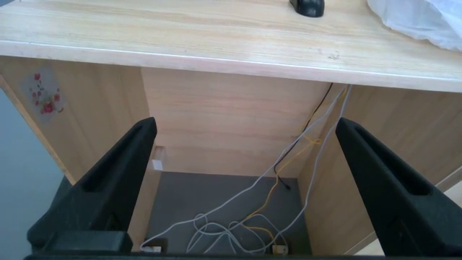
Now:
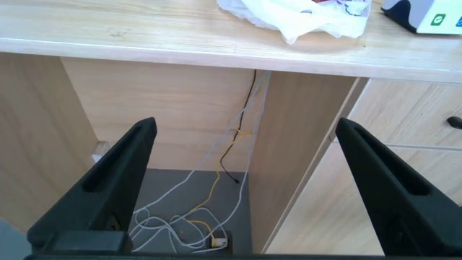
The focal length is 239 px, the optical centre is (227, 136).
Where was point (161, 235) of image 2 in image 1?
[222, 241]
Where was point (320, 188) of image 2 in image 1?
hidden
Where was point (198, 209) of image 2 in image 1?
[254, 215]
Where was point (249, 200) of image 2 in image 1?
[303, 206]
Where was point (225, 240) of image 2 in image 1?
[285, 247]
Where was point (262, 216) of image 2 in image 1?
[334, 224]
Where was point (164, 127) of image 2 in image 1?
[227, 133]
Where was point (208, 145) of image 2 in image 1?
[265, 151]
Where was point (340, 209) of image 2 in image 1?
hidden
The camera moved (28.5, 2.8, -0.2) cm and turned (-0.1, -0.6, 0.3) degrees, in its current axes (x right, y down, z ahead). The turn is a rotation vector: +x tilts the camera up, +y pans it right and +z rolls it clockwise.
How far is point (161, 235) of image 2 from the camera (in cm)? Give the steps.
Same point in image 1: (222, 241)
Lens distortion: small
Without the rotation = (222, 241) rotated by (0.1, 0.6, -0.3) degrees = (225, 241)
Disparity in x = 225 - 161 = 64 px
Pixels from centre = 225 - 227 = -2 px
Depth = (focal length × move right - pixels from centre × move ahead) / disparity = (239 × 28.5 - (-2) × (-0.2)) / 64 = (6811.5 - 0.4) / 64 = 6811.1 / 64 = 106.4 cm
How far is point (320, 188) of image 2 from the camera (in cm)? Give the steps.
Same point in image 1: hidden, so can't triangulate
Estimated depth ≈ 52.7 cm
